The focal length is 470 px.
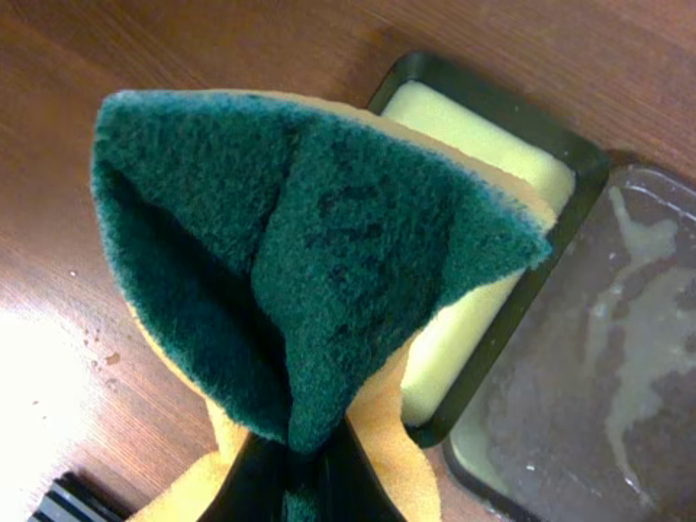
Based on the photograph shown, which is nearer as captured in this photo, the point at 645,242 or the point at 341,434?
the point at 341,434

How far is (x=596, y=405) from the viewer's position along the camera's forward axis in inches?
15.56

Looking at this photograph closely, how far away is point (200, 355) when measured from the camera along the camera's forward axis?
0.257ft

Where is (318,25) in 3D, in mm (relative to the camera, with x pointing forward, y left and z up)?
(431, 28, 216)

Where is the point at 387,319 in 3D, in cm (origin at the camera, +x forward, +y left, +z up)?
(7.8, -0.6, -1.0)

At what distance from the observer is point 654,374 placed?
15.65 inches

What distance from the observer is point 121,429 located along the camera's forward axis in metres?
0.392

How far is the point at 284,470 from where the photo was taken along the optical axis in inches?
2.69

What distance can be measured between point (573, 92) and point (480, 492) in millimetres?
346

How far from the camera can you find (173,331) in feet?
0.252

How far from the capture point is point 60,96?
42.1 centimetres

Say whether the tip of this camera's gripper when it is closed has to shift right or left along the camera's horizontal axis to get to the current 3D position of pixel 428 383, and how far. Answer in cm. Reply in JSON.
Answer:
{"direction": "right", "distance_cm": 7.5}

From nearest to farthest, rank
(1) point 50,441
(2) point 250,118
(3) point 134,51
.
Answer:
(2) point 250,118, (1) point 50,441, (3) point 134,51

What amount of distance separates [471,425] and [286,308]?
356mm

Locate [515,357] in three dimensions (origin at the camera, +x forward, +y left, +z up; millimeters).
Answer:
(399, -136, -79)

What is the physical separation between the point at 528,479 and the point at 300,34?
0.430m

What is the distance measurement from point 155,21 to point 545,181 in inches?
15.10

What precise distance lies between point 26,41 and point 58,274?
23.1 centimetres

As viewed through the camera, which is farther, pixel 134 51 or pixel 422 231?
pixel 134 51

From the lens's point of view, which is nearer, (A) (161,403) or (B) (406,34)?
(A) (161,403)

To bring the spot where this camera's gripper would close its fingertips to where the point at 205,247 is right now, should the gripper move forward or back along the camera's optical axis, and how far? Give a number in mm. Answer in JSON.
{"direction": "back", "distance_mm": 17}

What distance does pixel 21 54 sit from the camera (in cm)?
42.5

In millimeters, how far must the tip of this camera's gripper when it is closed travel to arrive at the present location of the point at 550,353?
353

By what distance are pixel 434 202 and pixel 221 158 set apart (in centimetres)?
3.4

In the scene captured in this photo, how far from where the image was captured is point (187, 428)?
0.393 metres

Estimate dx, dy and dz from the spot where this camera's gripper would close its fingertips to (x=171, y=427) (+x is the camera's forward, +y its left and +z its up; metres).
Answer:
(0.298, 0.143, -0.109)

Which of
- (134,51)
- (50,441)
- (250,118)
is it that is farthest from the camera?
(134,51)
